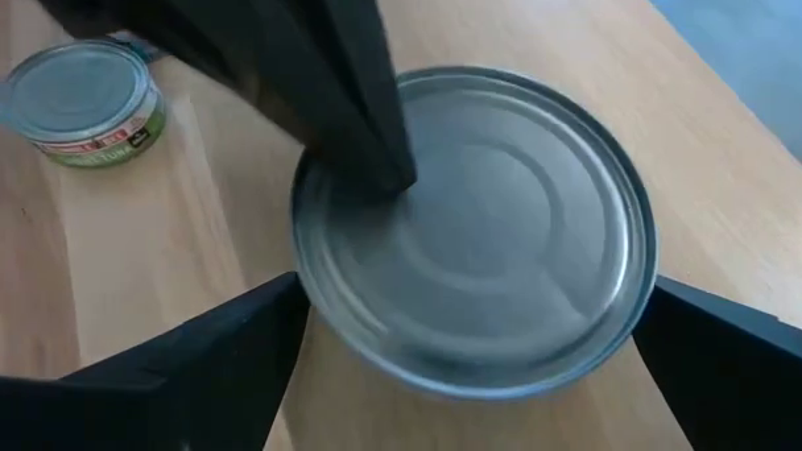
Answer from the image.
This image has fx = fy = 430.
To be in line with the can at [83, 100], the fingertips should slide 0.233 m to the left.
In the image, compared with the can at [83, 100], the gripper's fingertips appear lower.
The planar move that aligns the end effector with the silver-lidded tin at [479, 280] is 0.000 m to the right and 0.008 m up.
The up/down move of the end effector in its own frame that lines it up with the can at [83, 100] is 0.029 m up.
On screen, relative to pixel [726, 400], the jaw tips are higher.
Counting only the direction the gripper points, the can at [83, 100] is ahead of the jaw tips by 0.183 m.
